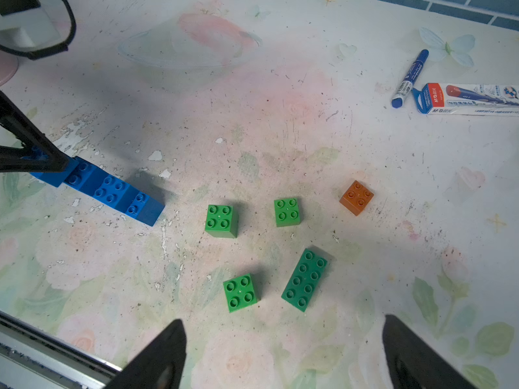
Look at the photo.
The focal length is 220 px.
Stitching this image onto the right end of a panorama, would the orange brick located at x=356, y=197 sit nearer the stitch line than the far edge?
no
To get the orange brick located at x=356, y=197 farther from the gripper, should someone slide it right or left in the camera image?
right
